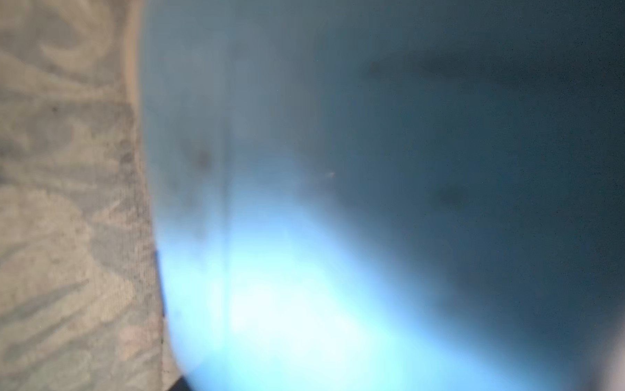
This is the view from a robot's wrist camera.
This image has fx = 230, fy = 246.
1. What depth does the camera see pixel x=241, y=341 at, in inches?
3in.
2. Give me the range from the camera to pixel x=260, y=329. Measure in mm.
84mm.
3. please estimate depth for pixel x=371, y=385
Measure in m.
0.08m.
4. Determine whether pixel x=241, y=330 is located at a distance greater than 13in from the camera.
Nope.
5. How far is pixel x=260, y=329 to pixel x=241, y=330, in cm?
9cm.
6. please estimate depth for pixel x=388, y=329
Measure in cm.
7cm.
